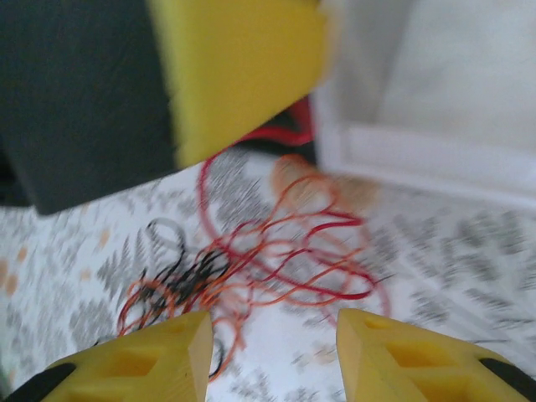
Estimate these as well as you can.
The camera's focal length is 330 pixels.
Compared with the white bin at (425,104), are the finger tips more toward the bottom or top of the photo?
The finger tips are nearer the bottom of the photo than the white bin at (425,104).
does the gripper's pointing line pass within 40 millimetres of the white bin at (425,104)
no
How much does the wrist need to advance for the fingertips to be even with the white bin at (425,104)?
The gripper's remaining advance to be level with the white bin at (425,104) is 123 millimetres.
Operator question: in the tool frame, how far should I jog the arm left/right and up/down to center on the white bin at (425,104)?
The alignment correction needed for the white bin at (425,104) in the gripper frame is 89 millimetres right and 43 millimetres up.
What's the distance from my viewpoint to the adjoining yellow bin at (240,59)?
The depth of the adjoining yellow bin at (240,59) is 53 millimetres.
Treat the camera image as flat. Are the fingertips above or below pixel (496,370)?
In the camera image, the fingertips are above pixel (496,370).
